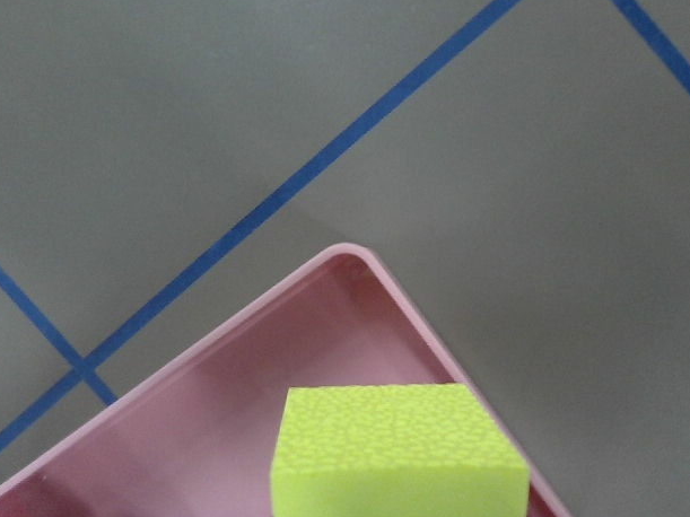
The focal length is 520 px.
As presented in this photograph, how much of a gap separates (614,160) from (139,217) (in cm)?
28.7

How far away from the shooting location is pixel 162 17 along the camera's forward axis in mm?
312

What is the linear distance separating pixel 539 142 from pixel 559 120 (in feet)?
0.054

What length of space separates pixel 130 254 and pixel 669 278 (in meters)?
0.326

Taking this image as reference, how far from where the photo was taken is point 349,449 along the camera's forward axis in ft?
0.415

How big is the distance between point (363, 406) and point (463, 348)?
7.08 inches

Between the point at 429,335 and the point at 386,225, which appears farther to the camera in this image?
the point at 386,225

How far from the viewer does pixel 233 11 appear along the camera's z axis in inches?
12.11

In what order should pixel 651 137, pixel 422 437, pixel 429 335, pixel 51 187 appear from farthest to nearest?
pixel 51 187 > pixel 651 137 > pixel 429 335 > pixel 422 437

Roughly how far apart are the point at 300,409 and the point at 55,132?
0.275m

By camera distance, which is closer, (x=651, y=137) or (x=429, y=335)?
(x=429, y=335)

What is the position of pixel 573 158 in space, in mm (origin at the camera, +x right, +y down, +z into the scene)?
(130, -57, 297)

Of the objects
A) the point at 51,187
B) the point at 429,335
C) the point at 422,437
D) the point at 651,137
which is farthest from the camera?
the point at 51,187

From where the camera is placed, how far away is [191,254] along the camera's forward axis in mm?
329

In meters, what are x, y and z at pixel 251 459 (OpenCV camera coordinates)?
(-0.061, 0.131, 0.339)

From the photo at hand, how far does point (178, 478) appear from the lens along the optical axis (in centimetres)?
34.6

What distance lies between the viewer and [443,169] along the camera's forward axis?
306 millimetres

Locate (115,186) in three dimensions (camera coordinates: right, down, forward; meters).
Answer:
(-0.145, -0.045, 0.329)

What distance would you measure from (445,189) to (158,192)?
6.97 inches

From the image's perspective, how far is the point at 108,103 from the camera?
1.059 feet

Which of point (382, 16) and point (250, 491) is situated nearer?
point (382, 16)

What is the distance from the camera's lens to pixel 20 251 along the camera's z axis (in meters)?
0.342

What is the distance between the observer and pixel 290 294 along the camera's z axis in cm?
32.1
